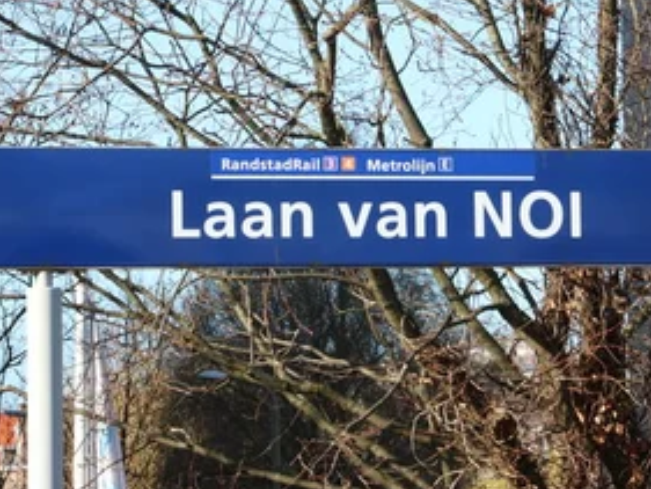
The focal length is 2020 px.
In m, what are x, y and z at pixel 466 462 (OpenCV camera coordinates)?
(0.72, 1.11, 10.35)

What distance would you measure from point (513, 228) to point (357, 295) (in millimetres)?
4830

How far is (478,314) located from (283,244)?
4.35 meters

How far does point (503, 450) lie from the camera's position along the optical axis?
9.92m

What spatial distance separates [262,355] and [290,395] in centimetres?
59

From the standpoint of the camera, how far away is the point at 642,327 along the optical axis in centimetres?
1023

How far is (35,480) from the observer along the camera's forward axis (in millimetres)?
6006

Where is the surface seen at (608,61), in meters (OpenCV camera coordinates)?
(1.42, -0.92, 10.07)

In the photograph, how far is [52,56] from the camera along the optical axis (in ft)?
34.3

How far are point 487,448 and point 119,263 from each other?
4.44m

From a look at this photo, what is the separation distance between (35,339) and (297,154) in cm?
97

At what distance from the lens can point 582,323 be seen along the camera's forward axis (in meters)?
9.78

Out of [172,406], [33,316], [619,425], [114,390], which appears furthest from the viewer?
[172,406]

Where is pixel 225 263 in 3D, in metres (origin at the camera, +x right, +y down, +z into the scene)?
(-0.29, 0.05, 5.89)

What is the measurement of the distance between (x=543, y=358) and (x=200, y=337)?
1.90 m

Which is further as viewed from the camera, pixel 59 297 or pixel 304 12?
pixel 304 12

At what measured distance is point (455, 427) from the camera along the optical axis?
1010 cm

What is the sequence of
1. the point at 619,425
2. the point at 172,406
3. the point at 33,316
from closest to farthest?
the point at 33,316
the point at 619,425
the point at 172,406

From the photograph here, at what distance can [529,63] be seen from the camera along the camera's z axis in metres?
10.1

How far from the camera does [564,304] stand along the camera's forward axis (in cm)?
987

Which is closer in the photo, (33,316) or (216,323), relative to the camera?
(33,316)

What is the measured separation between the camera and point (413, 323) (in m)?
10.7

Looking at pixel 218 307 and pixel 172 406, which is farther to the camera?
pixel 172 406
